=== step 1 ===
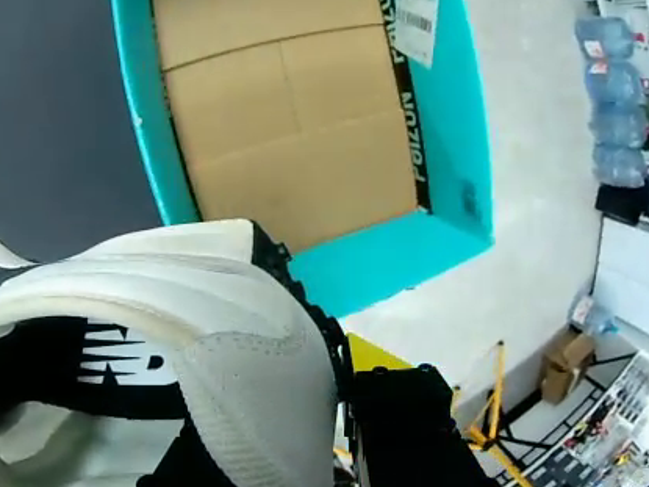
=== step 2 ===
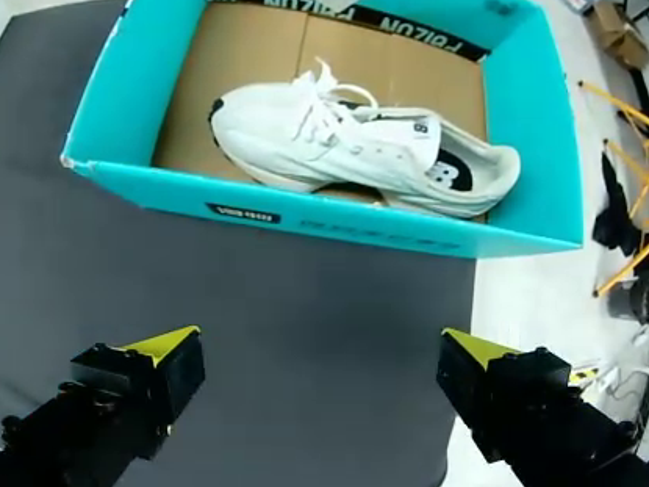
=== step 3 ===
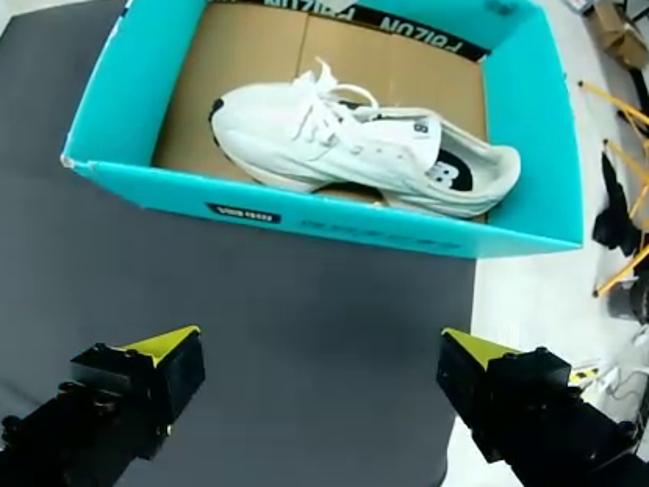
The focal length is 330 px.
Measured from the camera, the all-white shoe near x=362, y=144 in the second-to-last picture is 0.24 m away.
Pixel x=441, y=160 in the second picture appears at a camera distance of 0.32 m.
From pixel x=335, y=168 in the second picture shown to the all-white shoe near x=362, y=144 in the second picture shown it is 0.03 m.
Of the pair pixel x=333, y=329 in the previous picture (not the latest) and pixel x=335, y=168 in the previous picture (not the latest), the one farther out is pixel x=333, y=329 in the previous picture (not the latest).
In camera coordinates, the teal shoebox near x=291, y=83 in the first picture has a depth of 0.34 m.
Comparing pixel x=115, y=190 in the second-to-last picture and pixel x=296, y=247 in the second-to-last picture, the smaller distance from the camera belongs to pixel x=115, y=190 in the second-to-last picture.
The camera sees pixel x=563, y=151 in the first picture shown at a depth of 1.57 m.
